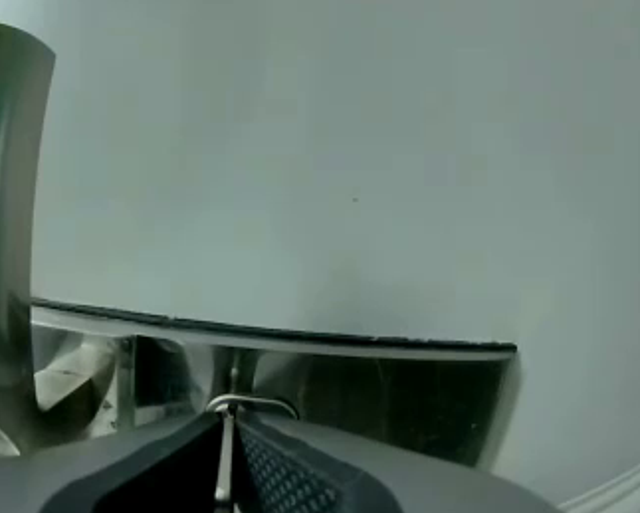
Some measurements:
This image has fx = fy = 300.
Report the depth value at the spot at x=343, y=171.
Somewhere near 12.5 cm.
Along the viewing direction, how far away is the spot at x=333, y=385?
Depth: 11.6 cm.
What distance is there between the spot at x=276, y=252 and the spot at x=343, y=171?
It's about 4.4 cm.
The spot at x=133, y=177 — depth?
Around 10.4 cm.
